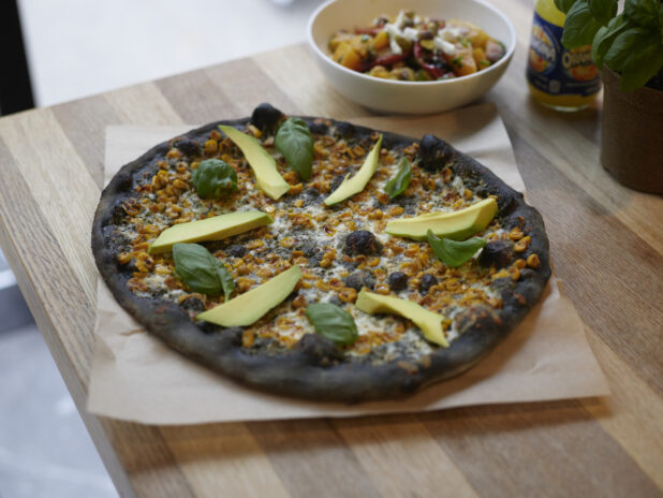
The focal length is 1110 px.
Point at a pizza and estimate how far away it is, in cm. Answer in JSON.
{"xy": [321, 255], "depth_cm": 73.8}
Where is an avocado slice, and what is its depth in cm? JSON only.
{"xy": [209, 230], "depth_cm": 74.1}
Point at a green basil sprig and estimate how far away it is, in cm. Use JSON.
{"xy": [296, 146], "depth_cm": 79.9}
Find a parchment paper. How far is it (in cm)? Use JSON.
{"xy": [212, 396], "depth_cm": 65.4}
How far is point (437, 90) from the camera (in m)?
0.85
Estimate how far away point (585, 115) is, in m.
0.91
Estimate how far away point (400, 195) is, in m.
0.79
